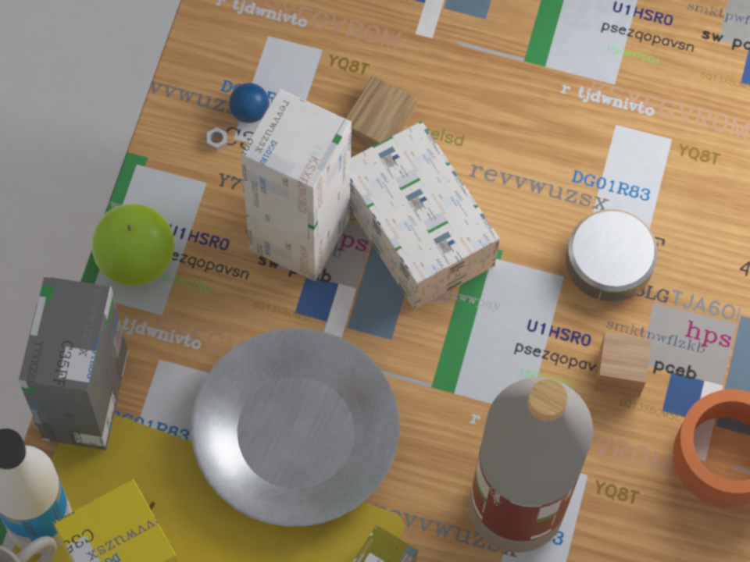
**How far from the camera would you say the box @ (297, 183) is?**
186 cm

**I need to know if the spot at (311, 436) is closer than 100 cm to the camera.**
no

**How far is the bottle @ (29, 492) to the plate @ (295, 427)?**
29 cm

